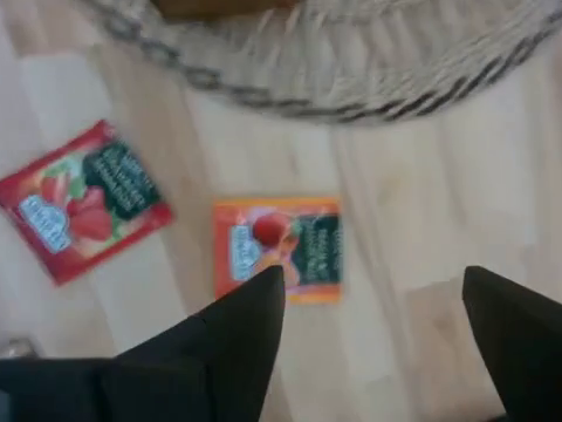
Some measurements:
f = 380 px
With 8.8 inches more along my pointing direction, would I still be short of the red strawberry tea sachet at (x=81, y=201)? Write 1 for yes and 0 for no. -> 0
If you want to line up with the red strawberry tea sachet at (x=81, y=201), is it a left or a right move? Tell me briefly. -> Confirmed: left.
